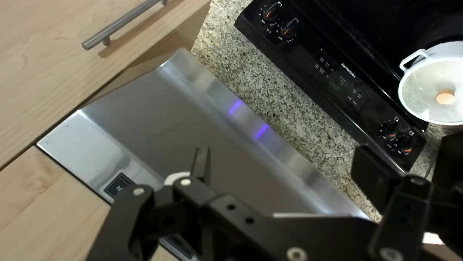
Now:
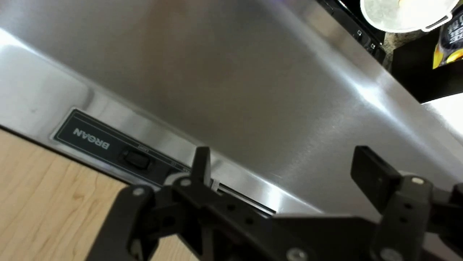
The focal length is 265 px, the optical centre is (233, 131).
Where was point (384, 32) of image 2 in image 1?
[425, 121]
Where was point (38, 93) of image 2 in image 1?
[99, 158]
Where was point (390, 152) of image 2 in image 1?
hidden
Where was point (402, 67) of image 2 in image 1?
[451, 157]
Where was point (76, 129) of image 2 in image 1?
[115, 184]
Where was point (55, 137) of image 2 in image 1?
[101, 188]
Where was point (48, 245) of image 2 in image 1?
[78, 258]
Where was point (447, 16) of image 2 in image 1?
out of view
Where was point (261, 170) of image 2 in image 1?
hidden
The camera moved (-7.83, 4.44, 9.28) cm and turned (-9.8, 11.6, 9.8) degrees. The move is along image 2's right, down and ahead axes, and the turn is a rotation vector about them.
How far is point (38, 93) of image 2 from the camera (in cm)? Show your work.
Same point in image 1: (99, 158)
Lens distortion: small
Without the rotation = (99, 158) rotated by (9.8, -11.6, -9.8) degrees = (29, 143)
Disparity in y = 143 - 93 = 50 px
Pixels from centre = 143 - 131 = 12 px
Depth = (focal length × move down - pixels from centre × move ahead) / disparity = (265 × 4.44 - 12 × 9.28) / 50 = (1176.6 - 111.36) / 50 = 1065.24 / 50 = 21.3 cm
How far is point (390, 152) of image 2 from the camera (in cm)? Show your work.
Same point in image 1: hidden, so can't triangulate
Depth ≈ 25.1 cm
